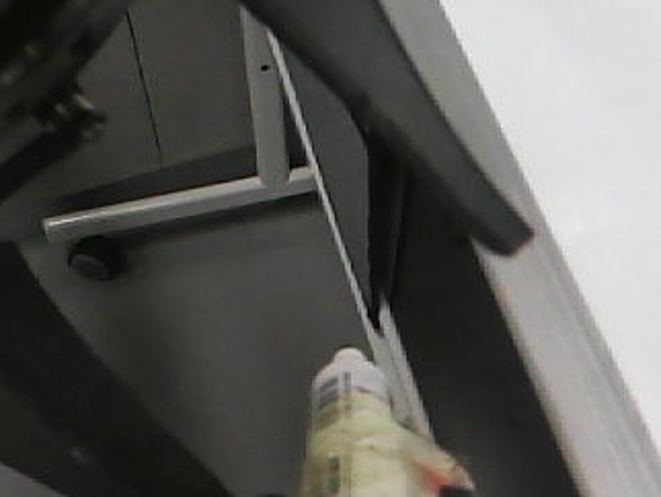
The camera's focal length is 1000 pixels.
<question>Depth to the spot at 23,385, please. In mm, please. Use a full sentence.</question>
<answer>Relative to the camera, the spot at 23,385 sits at a depth of 143 mm.</answer>
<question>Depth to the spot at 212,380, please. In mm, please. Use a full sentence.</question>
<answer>Relative to the camera, the spot at 212,380 sits at a depth of 1223 mm.</answer>
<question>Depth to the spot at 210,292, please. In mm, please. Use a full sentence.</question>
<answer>Relative to the camera, the spot at 210,292 sits at a depth of 1297 mm.</answer>
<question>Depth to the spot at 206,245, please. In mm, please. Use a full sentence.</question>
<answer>Relative to the camera, the spot at 206,245 sits at a depth of 1341 mm.</answer>
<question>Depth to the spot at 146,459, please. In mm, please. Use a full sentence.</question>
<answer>Relative to the camera, the spot at 146,459 sits at a depth of 153 mm.</answer>
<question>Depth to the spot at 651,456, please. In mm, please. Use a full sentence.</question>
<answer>Relative to the camera, the spot at 651,456 sits at a depth of 216 mm.</answer>
